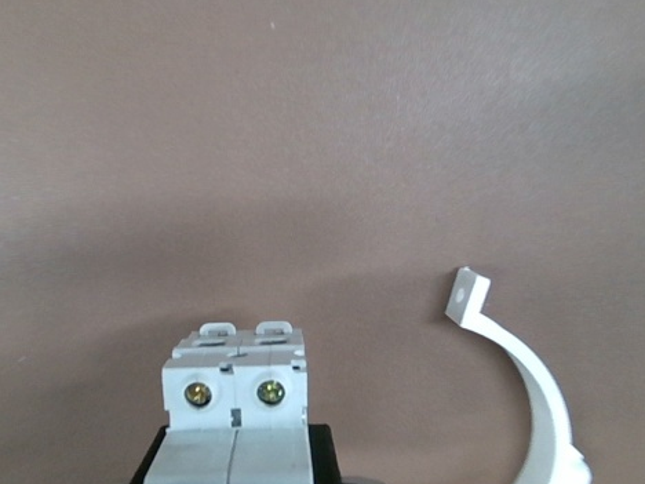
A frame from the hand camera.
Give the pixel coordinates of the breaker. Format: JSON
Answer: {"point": [237, 443]}
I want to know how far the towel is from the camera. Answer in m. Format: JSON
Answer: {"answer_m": null}
